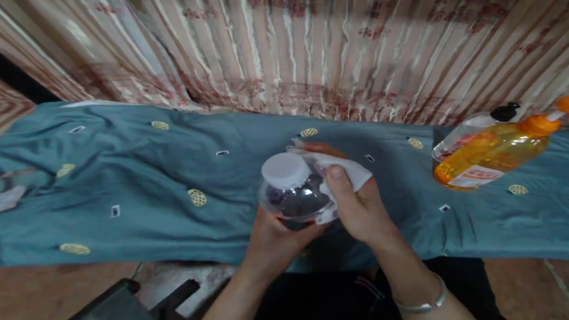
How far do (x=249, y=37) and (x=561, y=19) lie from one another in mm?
1027

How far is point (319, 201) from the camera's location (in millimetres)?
265

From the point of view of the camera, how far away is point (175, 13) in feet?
2.433

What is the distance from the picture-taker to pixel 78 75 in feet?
3.346

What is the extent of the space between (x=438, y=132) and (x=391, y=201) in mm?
262

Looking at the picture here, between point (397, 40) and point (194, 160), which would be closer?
point (194, 160)

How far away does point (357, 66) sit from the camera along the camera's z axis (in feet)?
2.739

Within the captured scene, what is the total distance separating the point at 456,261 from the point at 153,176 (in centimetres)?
58.7

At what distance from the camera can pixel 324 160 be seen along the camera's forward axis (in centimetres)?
23.6

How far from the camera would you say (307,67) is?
88.1cm

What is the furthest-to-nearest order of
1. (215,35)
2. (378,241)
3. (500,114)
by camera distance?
1. (215,35)
2. (500,114)
3. (378,241)

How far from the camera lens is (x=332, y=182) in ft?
0.757

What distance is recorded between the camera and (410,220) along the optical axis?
0.409 metres

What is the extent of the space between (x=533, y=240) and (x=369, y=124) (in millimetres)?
402

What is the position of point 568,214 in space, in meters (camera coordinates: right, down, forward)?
(0.529, 0.140, 0.396)

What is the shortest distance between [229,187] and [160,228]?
116 mm

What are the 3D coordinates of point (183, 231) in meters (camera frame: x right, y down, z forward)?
(-0.145, 0.136, 0.437)

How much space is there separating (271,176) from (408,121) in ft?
3.164

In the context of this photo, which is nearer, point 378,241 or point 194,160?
point 378,241

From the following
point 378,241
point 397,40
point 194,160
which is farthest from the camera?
point 397,40

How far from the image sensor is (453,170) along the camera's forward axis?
40.1cm

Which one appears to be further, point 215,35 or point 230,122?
point 215,35

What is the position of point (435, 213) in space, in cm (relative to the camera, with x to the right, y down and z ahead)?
(26.4, 12.5, 41.1)
